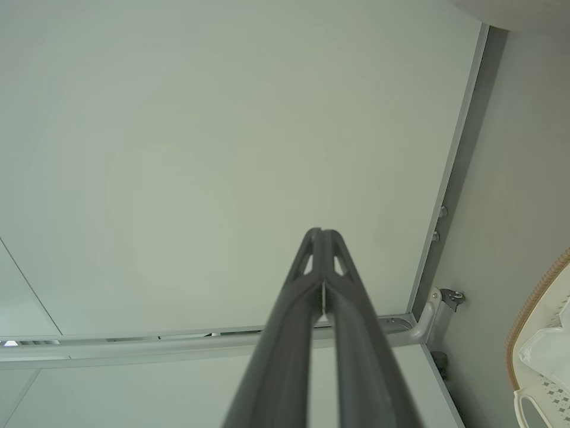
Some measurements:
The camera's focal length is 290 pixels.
What's the z-distance of point [218, 300] from the camera (cm)? Round it.
91cm.
What's the z-distance of point [49, 235] from the camera (cm)? Round it.
78cm.
What's the z-distance of point [544, 71] from the camera (cm)? Round it.
48cm.
What's the z-distance of point [528, 131] from the camera (cm)? Round it.
53cm.
What's the z-distance of point [148, 368] from the camera (cm)? Round it.
84cm.
What's the z-distance of point [15, 169] from the camera (cm)? Round it.
69cm.
